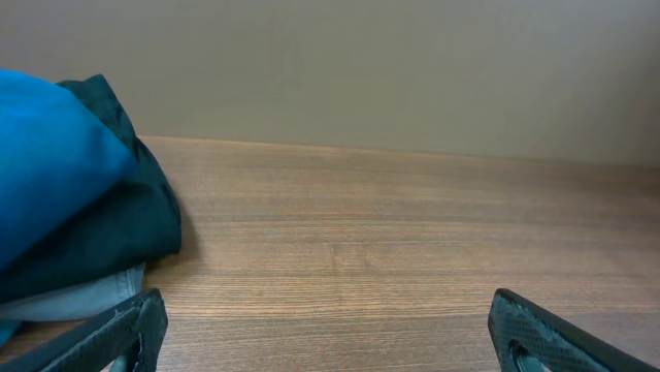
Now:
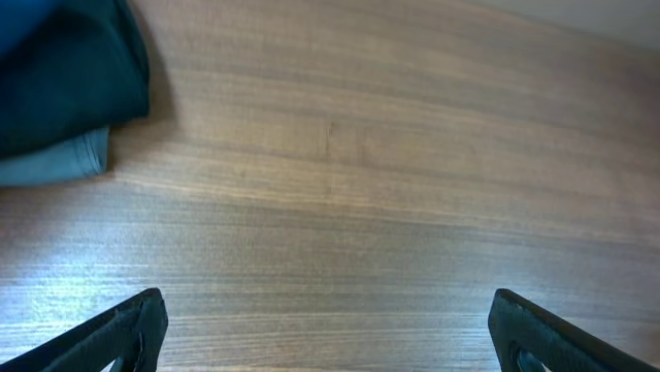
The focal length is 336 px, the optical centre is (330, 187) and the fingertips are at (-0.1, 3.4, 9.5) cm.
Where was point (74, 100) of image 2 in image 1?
[126, 238]
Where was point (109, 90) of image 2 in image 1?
[153, 229]
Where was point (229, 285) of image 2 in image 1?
out of view
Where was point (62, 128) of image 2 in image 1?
[113, 259]
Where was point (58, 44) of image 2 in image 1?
[120, 201]
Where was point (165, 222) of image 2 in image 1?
[190, 342]
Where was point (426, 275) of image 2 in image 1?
[456, 365]
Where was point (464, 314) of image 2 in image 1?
out of view
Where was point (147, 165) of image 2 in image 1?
[175, 295]
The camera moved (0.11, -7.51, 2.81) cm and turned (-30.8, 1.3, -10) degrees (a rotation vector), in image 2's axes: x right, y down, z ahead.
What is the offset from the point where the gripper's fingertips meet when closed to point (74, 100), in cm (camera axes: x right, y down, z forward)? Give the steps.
Match in image 1: (126, 238)
Lens distortion: small
Without the rotation = (126, 238) rotated by (30.8, -1.3, 10) degrees = (105, 7)
Parallax in y = 7 - 100 = -93 px
Pixels from centre = 7 - 187 = -180 px
Depth = (focal length * move down - pixels from centre * move ahead) / parallax = (336 * (-7.51) - (-180) * 2.81) / (-93) = (-2523.36 - (-505.8)) / (-93) = -2017.56 / (-93) = 21.7 cm
Right of the camera ≈ -16.8 cm
Down from the camera ≈ -5.6 cm
From the fingertips = (right, down, depth) - fingertips = (-16.8, -5.6, 21.7) - (-0.1, 3.4, 9.5) = (-16.7, -9.0, 12.2) cm
Is that point where the fingertips would close? no
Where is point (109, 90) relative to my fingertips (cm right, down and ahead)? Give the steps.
Match in image 1: (153, 229)
Lens distortion: small
Without the rotation = (153, 229) rotated by (30.8, -1.3, 10) degrees = (135, 2)
Parallax in y = 2 - 90 = -88 px
Pixels from centre = 2 - 187 = -185 px
Depth = (focal length * move down - pixels from centre * move ahead) / parallax = (336 * (-7.51) - (-185) * 2.81) / (-88) = (-2523.36 - (-519.85)) / (-88) = -2003.51 / (-88) = 22.8 cm
Right of the camera ≈ -15.2 cm
Down from the camera ≈ -6.6 cm
From the fingertips = (right, down, depth) - fingertips = (-15.2, -6.6, 22.8) - (-0.1, 3.4, 9.5) = (-15.1, -10.0, 13.3) cm
Is that point where the fingertips would close? no
